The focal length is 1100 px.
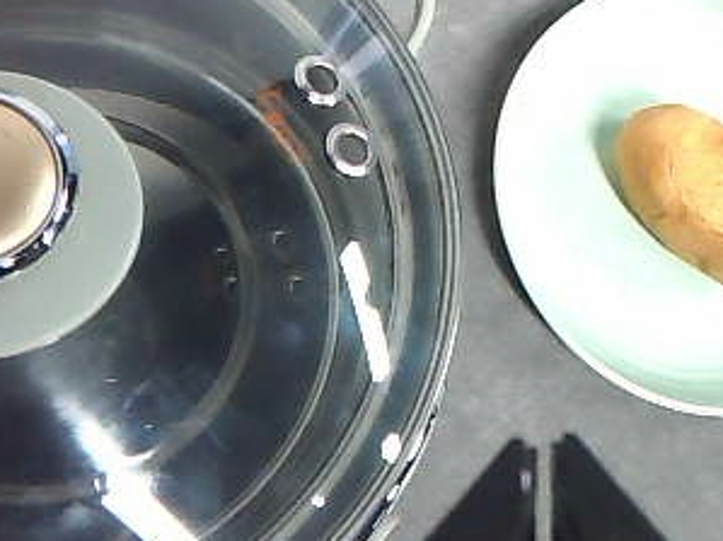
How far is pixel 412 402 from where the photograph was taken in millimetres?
322

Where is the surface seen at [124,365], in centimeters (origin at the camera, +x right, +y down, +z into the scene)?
(-8.1, 3.3, 41.0)

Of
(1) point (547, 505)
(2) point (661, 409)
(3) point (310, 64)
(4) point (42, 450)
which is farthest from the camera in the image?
(2) point (661, 409)

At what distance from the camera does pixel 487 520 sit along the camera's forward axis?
105mm

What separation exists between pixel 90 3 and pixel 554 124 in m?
0.204

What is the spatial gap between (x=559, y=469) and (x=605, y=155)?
395 millimetres

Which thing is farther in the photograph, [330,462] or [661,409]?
[661,409]

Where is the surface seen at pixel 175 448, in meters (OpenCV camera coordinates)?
(-0.064, 0.062, 0.413)

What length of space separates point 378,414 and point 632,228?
8.21 inches

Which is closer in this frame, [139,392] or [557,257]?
[139,392]

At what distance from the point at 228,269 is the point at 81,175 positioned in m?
0.154

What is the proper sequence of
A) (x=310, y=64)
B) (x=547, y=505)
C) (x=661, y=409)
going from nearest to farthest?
(x=310, y=64) → (x=547, y=505) → (x=661, y=409)

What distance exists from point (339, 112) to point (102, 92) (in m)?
0.112

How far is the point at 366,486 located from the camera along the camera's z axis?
1.043ft

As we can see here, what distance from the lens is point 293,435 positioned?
0.398m

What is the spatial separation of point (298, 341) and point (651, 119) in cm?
17.6

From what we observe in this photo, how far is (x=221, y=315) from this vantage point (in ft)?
1.366

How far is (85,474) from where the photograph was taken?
40.5 cm

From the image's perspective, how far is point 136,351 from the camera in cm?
41.0

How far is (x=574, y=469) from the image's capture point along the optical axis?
11.9cm

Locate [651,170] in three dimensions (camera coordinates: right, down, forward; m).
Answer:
(0.121, -0.042, 0.449)

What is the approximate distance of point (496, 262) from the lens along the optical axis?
480 mm

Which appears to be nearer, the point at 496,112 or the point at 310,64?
the point at 310,64
